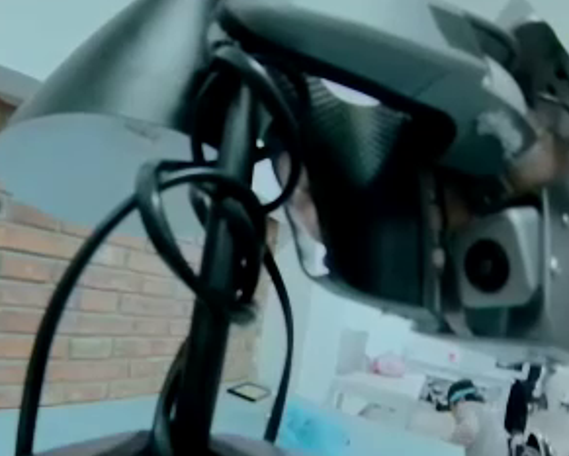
How far into the scene is the lamp stem seen at (216, 278), counting from the camera (cm)?
Roughly 9.0cm.
Point (241, 208) — depth (cm)?
Roughly 9.8cm.
Measure how far the lamp stem seen at (216, 278) and point (241, 208) are from each other. I need it in cm.
Roughly 2.4cm.
What distance is point (421, 347) from the camera at (cm)?
Roughly 311.5cm.
